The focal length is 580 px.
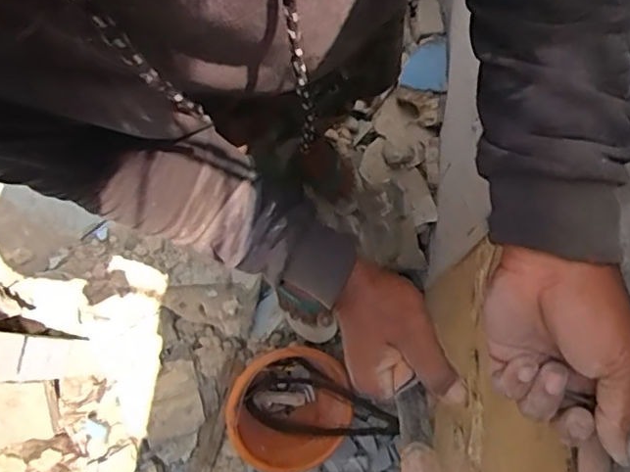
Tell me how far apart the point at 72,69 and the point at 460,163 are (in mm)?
1206

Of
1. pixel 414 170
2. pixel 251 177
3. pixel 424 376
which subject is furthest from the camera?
pixel 414 170

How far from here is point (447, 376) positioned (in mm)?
420

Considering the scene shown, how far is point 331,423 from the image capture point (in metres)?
1.26

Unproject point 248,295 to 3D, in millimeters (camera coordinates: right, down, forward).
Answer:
(-145, 129, 1291)

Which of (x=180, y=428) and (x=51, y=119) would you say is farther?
(x=180, y=428)

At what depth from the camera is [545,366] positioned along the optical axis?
1.227ft

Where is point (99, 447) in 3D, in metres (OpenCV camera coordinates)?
(-0.497, 0.487, 1.395)

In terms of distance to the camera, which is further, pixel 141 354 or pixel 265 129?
pixel 141 354

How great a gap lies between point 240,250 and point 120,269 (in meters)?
0.86

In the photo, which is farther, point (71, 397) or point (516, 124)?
point (71, 397)

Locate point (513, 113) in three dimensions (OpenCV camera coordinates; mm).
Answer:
(119, -74, 343)

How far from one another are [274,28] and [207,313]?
105.9 centimetres

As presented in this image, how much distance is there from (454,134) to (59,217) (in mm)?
922

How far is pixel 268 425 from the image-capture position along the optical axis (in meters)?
1.29

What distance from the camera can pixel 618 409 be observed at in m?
0.34

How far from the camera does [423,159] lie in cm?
143.6

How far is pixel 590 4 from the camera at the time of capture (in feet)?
1.03

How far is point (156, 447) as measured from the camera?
1.39m

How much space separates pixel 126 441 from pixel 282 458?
16.10 inches

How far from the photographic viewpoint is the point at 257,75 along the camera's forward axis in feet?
1.31

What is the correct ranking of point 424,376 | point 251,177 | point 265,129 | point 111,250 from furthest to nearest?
point 111,250
point 265,129
point 251,177
point 424,376

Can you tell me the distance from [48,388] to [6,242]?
409 mm
